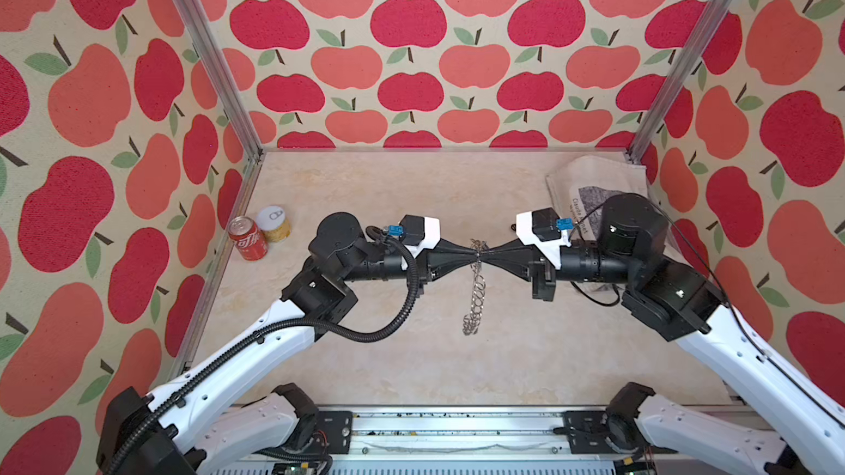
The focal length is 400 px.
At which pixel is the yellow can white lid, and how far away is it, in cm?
(272, 220), 101.2 cm
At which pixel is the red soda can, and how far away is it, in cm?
(250, 241), 93.1 cm
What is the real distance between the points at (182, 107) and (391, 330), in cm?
79.7
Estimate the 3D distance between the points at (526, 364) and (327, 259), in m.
0.55
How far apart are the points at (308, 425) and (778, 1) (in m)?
1.16
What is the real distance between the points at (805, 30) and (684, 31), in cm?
29.1
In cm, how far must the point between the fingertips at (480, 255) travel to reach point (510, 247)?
4.9
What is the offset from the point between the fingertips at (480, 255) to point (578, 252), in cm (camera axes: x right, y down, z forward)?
12.0, -1.4, -5.4
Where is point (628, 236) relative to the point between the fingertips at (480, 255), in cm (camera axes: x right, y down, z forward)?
15.6, -4.2, -11.2
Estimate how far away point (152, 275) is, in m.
0.82
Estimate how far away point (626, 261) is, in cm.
50.7
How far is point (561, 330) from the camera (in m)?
0.88
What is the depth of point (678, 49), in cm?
101.4
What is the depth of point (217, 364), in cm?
45.1
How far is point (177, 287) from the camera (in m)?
0.90
